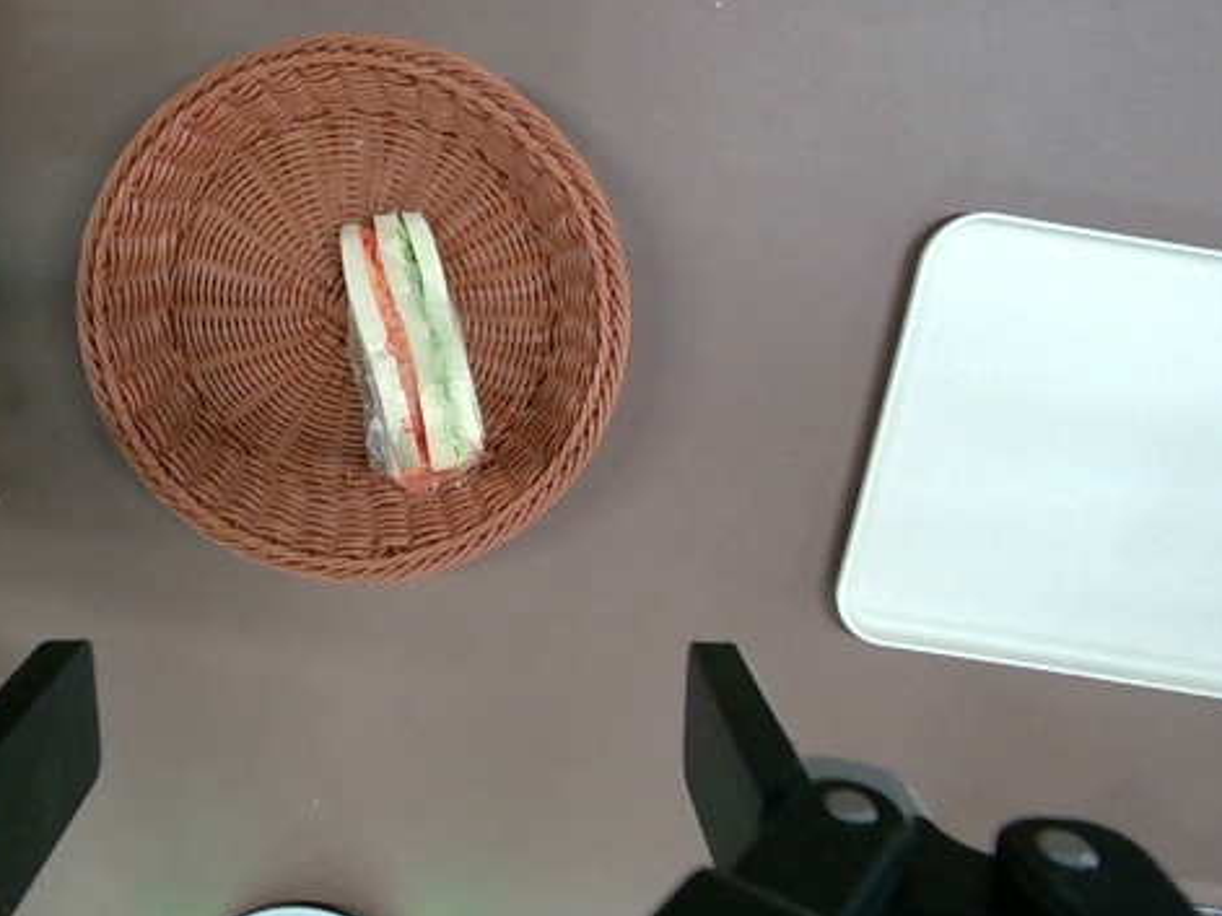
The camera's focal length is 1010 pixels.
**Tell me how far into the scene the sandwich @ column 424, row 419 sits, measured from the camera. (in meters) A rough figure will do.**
Somewhere near 0.48 meters.

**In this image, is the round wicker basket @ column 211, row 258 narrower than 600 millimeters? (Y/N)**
Y

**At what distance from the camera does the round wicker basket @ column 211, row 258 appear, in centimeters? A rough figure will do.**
I'd estimate 57 centimeters.

